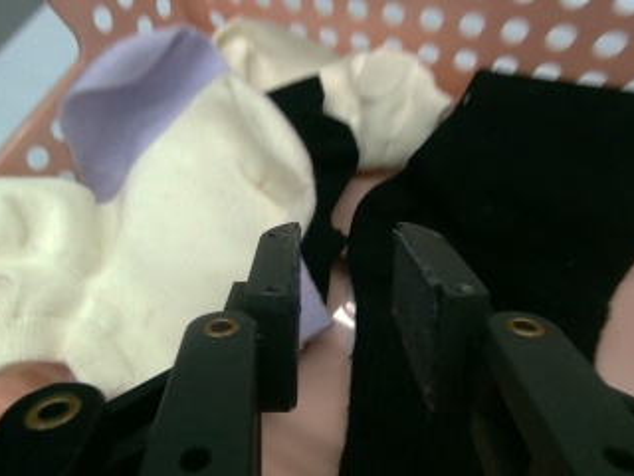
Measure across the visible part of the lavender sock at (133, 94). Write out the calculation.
Real size ≈ 7.1 cm
Endpoints: (73, 162), (190, 30)
Size in pixels = √((190 − 73)² + (162 − 30)²) = 176 px
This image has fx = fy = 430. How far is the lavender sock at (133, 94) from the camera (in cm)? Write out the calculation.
Depth = focal length × real size ÷ size in pixels = 430 × 7.1 ÷ 176 = 17.3 cm
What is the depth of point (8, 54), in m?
0.150
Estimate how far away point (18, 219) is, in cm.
14.2
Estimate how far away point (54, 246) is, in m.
0.145
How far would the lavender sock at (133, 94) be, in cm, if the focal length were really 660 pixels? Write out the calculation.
Depth = focal length × real size ÷ size in pixels = 660 × 7.1 ÷ 176 = 26.6 cm
